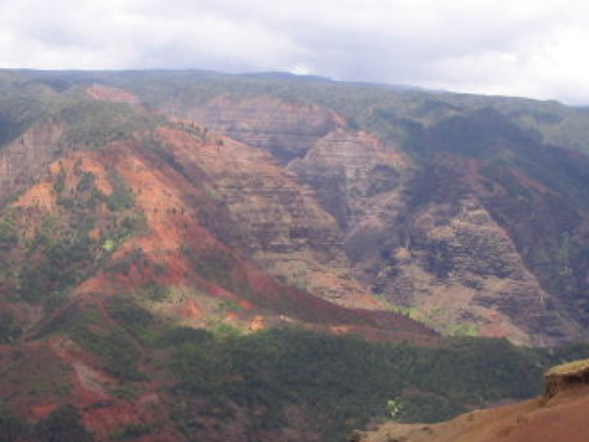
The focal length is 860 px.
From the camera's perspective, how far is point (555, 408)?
2525cm

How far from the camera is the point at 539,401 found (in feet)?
93.4

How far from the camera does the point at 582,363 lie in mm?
27625

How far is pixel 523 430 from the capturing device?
24.8 meters

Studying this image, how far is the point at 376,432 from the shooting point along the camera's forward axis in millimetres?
34984

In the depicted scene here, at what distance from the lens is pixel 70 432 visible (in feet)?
249

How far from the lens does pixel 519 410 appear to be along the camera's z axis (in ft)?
95.8
